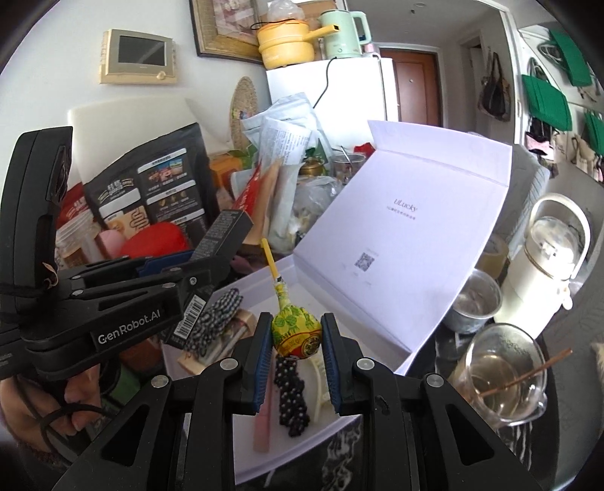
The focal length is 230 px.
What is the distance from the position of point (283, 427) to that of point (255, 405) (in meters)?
0.184

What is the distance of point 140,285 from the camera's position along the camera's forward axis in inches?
3.81

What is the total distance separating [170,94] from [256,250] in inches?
19.35

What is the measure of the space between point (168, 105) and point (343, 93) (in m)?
0.625

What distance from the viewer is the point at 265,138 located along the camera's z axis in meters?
0.487

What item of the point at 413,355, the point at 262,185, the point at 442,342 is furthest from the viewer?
the point at 262,185

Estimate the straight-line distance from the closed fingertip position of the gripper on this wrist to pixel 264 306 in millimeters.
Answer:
223

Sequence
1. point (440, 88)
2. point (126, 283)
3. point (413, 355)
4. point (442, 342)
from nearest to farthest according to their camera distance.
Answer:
point (126, 283), point (413, 355), point (442, 342), point (440, 88)

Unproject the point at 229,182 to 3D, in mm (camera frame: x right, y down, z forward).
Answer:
(-159, -178, 517)

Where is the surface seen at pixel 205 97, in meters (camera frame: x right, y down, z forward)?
(-0.282, -0.494, 0.552)

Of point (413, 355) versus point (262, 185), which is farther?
point (262, 185)

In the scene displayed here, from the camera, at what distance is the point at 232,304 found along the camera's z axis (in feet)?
0.852

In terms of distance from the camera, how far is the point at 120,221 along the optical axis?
30.0cm

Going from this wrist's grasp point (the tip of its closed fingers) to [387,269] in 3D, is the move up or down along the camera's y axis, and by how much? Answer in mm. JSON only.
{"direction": "up", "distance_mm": 23}

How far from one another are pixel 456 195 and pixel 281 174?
0.282 metres

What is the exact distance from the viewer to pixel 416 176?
27.1 cm

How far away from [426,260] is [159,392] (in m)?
0.246

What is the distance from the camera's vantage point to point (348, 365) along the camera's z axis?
78 millimetres

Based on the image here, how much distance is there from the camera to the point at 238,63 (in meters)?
0.673

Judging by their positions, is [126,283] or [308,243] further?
[308,243]

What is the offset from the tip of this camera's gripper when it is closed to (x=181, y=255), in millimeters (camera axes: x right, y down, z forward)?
(-92, -38, 38)

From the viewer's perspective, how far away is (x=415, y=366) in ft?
0.749

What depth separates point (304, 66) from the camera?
2.230 ft

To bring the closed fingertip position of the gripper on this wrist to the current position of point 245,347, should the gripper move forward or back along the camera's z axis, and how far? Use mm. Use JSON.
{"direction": "back", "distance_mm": 40}

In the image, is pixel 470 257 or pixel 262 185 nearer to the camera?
pixel 470 257

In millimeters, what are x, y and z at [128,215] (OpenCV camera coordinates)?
(-276, -70, 304)

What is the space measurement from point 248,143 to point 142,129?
0.934ft
